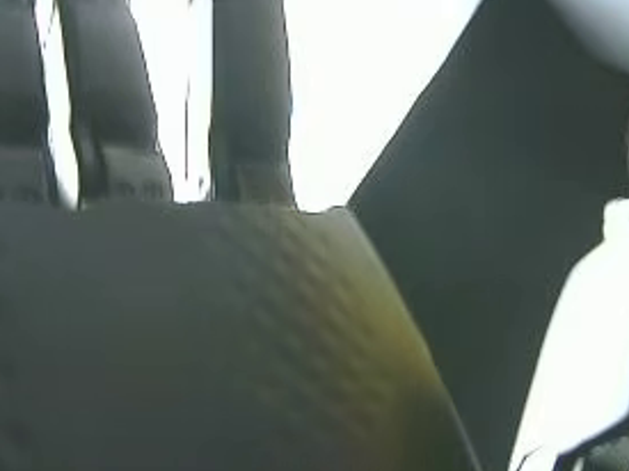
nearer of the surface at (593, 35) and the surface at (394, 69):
the surface at (394, 69)
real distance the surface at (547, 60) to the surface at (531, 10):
66 mm
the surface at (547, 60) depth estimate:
781 mm
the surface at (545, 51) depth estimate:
774 mm
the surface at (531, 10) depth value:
739 mm
